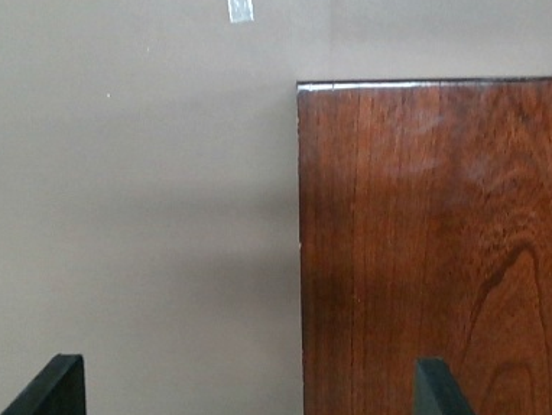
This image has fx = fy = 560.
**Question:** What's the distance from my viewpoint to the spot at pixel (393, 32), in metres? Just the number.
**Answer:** 0.558

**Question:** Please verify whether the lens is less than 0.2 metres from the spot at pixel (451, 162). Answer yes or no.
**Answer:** No.

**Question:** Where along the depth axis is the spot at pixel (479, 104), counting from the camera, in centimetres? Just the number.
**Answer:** 36.8

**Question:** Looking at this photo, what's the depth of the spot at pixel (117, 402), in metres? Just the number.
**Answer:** 0.663

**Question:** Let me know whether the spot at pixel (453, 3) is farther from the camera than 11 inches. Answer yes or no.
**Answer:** Yes.

